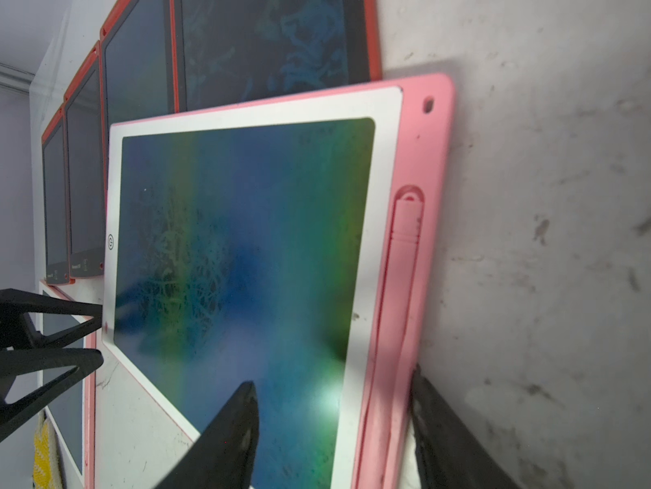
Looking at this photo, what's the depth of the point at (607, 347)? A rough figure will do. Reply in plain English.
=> Close to 7 centimeters.
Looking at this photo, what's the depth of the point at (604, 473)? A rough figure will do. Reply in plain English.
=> Close to 7 centimeters.
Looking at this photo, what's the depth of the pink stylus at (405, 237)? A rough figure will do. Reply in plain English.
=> Close to 9 centimeters.
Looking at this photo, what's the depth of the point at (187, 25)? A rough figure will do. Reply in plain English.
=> Close to 18 centimeters.
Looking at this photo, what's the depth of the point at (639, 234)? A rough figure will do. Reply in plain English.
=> Close to 7 centimeters.
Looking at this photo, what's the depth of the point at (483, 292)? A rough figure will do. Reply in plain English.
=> Close to 9 centimeters.
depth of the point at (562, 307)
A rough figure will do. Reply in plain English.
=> Maybe 7 centimeters.
